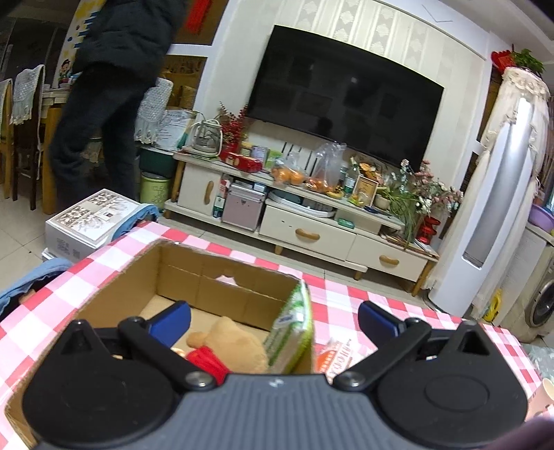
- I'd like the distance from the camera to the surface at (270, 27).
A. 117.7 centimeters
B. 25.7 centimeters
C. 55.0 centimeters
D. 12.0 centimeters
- A
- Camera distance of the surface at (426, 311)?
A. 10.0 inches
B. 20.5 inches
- B
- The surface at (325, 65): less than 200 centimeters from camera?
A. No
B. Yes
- B
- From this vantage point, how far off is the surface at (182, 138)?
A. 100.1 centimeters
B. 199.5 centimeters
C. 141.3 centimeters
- C
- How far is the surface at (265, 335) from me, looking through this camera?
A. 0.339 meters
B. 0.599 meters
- A
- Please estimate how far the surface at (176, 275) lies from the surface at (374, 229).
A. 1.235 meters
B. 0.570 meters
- A
